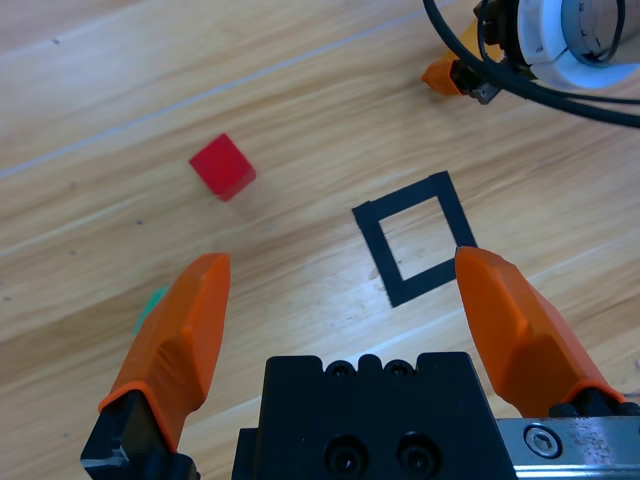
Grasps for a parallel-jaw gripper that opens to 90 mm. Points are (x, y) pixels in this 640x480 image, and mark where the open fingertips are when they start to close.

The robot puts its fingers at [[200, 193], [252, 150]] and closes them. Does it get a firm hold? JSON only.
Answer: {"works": true}

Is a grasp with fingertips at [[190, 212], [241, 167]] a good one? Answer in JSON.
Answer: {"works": false, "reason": "finger_hits_object"}

